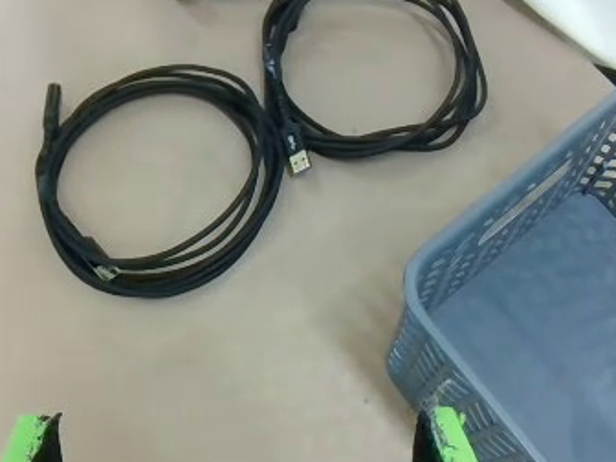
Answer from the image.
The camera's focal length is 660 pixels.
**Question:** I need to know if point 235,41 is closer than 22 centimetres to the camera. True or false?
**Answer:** False.

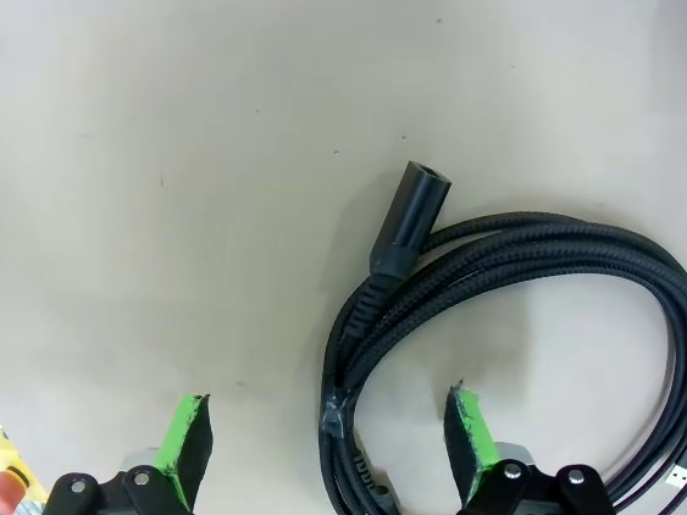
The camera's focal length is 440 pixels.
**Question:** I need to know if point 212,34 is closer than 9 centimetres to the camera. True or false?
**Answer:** False.

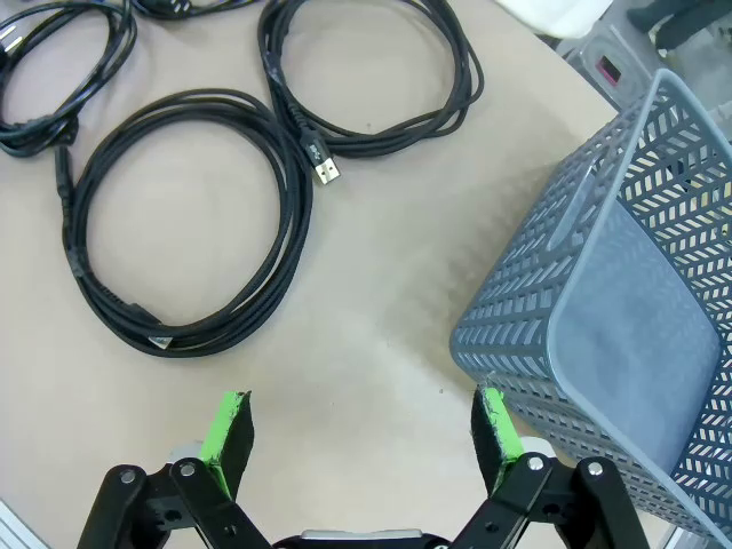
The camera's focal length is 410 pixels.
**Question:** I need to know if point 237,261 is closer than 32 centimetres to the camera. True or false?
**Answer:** True.

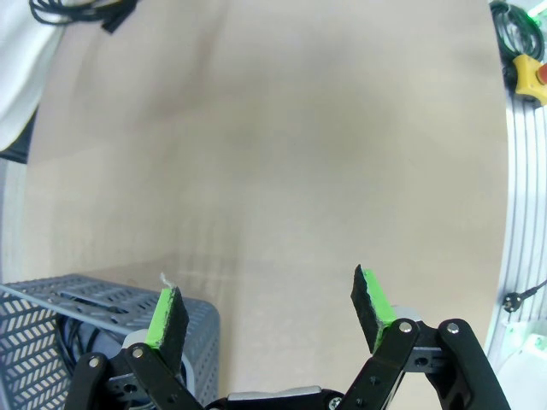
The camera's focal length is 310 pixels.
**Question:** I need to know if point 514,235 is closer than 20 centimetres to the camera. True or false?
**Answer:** False.

